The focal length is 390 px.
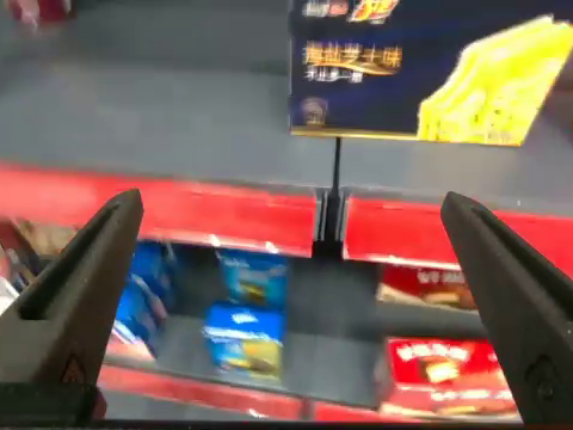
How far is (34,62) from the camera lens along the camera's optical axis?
36.5 centimetres

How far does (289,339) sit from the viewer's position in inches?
23.32

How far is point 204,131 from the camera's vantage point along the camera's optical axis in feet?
0.938

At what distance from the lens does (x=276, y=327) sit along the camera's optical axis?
1.534ft

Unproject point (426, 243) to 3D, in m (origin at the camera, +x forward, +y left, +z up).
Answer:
(0.242, -0.085, -0.017)

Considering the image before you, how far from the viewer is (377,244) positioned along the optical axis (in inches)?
9.67

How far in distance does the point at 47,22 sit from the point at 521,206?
1.600ft

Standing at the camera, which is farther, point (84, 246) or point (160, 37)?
point (160, 37)

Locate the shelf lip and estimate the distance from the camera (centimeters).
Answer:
[185,209], 25.5 centimeters

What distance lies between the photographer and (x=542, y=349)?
0.266ft

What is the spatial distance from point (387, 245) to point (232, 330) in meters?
0.282

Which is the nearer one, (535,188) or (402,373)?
(535,188)

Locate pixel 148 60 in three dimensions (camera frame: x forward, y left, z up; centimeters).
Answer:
(36.0, 13.1, 14.6)

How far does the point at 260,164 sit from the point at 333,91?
0.067 m

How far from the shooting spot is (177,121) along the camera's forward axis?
29.6 cm

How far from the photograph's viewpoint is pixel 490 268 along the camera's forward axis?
10.1cm

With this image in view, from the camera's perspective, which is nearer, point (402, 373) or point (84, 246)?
point (84, 246)

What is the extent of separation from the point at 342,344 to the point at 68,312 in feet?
1.822
